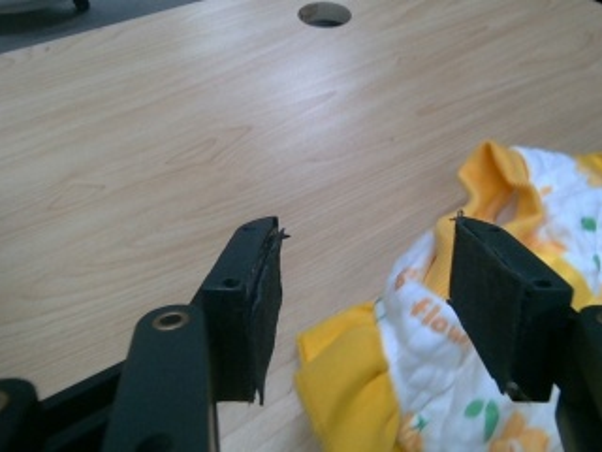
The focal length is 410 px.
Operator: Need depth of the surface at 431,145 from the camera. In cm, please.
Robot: 26.7 centimetres, roughly.
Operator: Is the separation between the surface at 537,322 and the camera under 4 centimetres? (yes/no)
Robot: No.
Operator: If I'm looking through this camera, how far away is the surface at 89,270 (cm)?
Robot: It's 21.5 centimetres away.
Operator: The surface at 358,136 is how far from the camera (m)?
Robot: About 0.273 metres.
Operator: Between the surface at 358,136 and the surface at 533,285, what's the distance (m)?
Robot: roughly 0.219 metres
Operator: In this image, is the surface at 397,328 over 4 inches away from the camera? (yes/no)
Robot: Yes.
